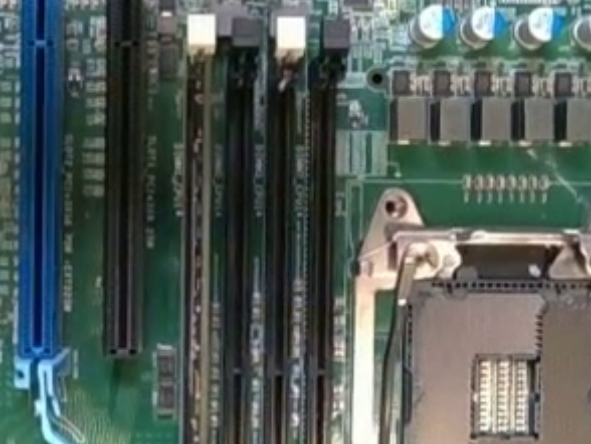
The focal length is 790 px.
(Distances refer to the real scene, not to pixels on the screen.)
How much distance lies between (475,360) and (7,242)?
122 millimetres

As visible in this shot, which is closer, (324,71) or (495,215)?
(324,71)

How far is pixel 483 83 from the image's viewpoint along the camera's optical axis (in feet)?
0.687

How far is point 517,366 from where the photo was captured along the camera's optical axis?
0.212m

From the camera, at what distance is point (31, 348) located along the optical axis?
181mm

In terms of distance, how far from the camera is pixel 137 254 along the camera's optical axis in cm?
19.1

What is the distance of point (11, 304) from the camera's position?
7.53 inches

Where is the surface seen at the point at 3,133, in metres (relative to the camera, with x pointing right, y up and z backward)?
(-0.073, 0.022, -0.190)

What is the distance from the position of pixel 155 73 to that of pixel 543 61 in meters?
0.098

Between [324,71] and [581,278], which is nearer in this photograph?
[324,71]

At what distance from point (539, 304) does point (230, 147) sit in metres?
0.087

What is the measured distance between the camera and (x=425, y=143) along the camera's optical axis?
207 millimetres

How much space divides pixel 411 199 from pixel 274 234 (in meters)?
0.036

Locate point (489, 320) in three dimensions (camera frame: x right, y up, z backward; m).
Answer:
(0.048, -0.025, -0.210)

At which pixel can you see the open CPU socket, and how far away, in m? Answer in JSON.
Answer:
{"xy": [503, 400], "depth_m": 0.211}

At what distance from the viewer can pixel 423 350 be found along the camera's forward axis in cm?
20.7

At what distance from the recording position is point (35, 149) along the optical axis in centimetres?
18.3
